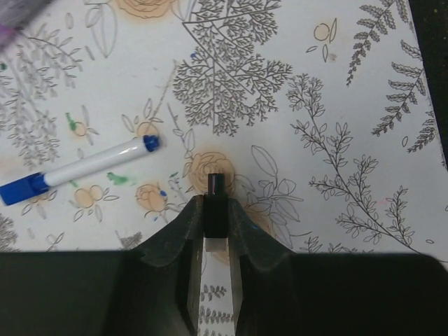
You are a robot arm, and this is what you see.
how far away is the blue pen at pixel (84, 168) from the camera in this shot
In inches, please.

That's 6 inches.

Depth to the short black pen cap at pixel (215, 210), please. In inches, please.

Estimated at 6 inches.

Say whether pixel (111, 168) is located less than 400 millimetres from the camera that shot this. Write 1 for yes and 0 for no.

1

